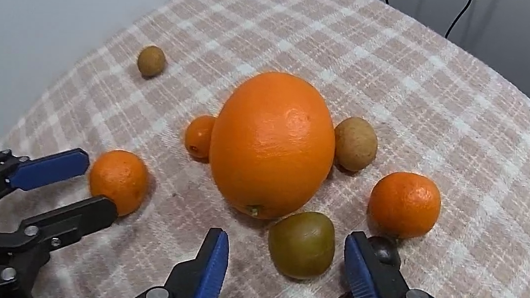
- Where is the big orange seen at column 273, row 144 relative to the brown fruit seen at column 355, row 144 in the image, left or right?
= left
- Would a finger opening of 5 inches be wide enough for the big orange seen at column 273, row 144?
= Yes.
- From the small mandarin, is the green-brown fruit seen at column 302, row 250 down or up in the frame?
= down
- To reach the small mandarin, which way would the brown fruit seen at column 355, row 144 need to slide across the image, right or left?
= left
